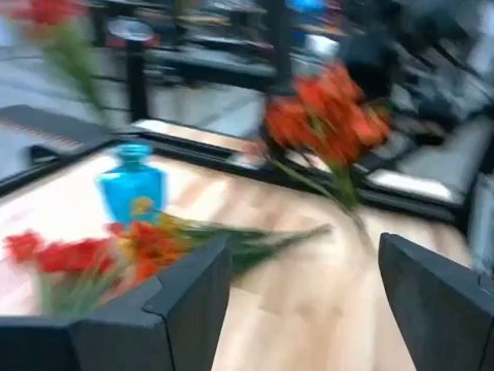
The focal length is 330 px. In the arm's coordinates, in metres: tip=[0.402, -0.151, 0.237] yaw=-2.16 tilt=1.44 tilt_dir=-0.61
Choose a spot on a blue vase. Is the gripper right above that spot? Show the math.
Blue vase: pixel (133, 183)
Going straight down, the gripper lands: below the picture
Error right in the picture ≈ -0.176 m
Error up in the picture ≈ 0.295 m
Picture right, in the arm's axes = (cos(yaw), sin(yaw)) = (cos(-2.16), sin(-2.16)) = (-0.556, -0.831)
Picture up, in the arm's axes = (-sin(yaw), cos(yaw)) = (0.831, -0.556)
Move = error right · picture right + error up · picture up = -0.176 · (-0.556, -0.831) + 0.295 · (0.831, -0.556) = (0.343, -0.018) m
Target = tip + move = (0.402, -0.151) + (0.343, -0.018) = (0.745, -0.169) m
Distance to move = √(0.343² + (-0.018)²) = 0.343 m
Lined up (within 0.02 m)? 0.343 ≥ 0.02, so no
